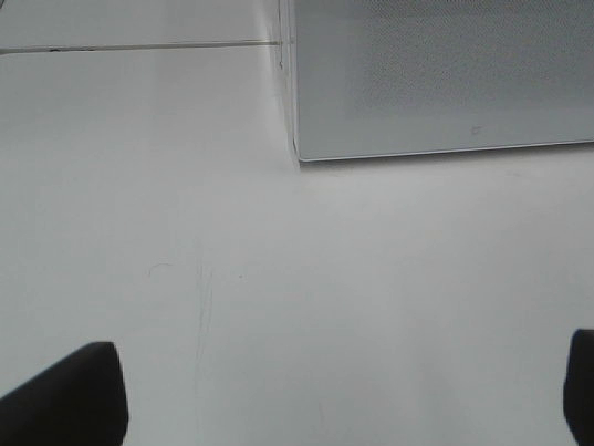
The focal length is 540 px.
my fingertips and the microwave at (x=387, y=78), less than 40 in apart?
Yes.
